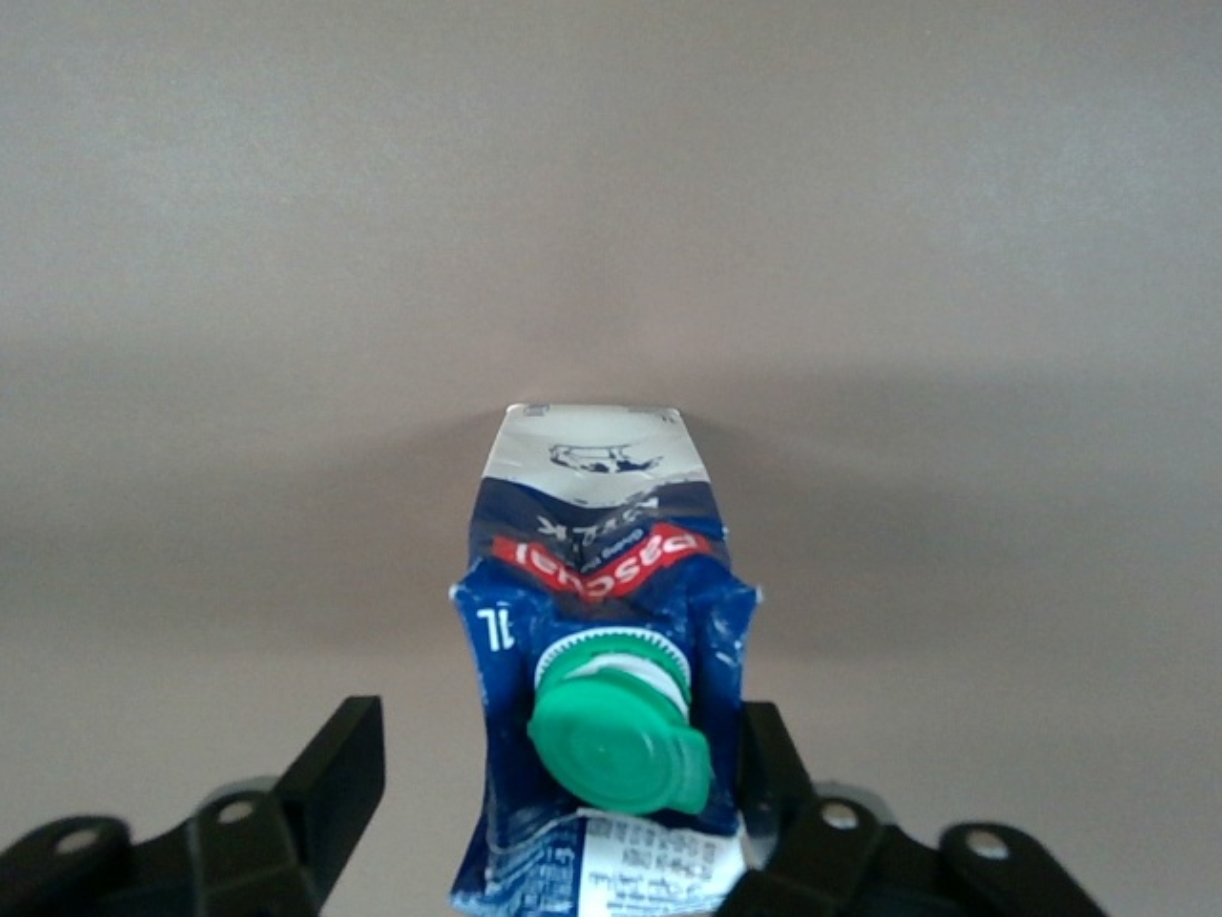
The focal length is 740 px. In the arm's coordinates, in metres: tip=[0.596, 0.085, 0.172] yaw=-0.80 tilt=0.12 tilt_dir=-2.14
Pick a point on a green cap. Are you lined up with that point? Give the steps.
Green cap: pixel (615, 742)
Going straight down, the gripper lands at: (567, 730)
Gap right in the image ~ 0.010 m
Gap up in the image ~ 0.016 m
Image right, in the arm's axes = (cos(yaw), sin(yaw)) = (cos(-0.80), sin(-0.80)) = (0.697, -0.717)
Image up, in the arm's axes = (-sin(yaw), cos(yaw)) = (0.717, 0.697)
Move = gap right * image right + gap up * image up = 0.010 * (0.697, -0.717) + 0.016 * (0.717, 0.697) = (0.018, 0.004) m
Target = tip + move = (0.596, 0.085) + (0.018, 0.004) = (0.614, 0.089) m
Distance to move = sqrt(0.018**2 + 0.004**2) = 0.018 m
Lined up (within 0.02 m)? 0.018 < 0.02, so yes
